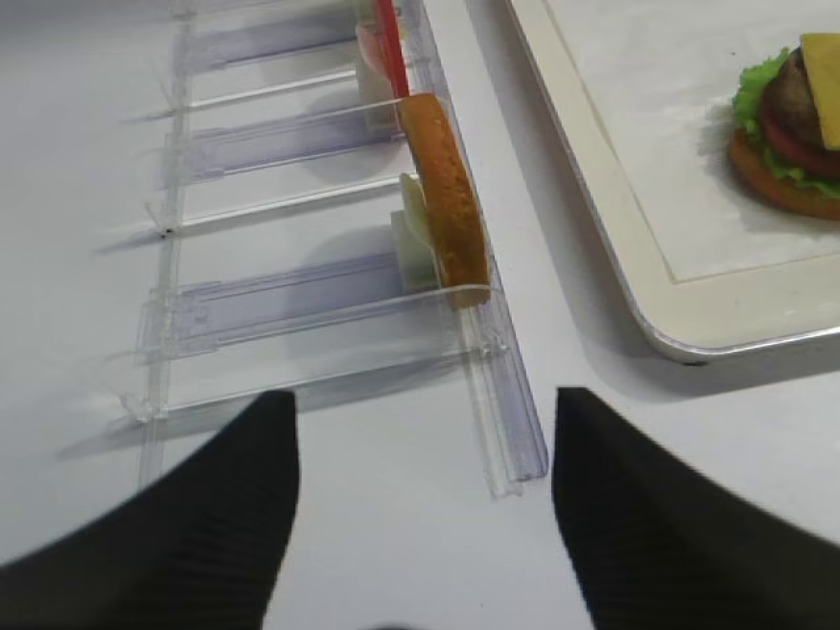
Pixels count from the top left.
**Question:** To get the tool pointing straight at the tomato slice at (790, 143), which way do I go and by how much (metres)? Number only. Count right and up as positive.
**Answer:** [+0.183, +0.018]

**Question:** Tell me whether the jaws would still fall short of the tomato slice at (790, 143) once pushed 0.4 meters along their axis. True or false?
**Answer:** false

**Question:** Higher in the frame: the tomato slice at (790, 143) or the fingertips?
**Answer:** the tomato slice at (790, 143)

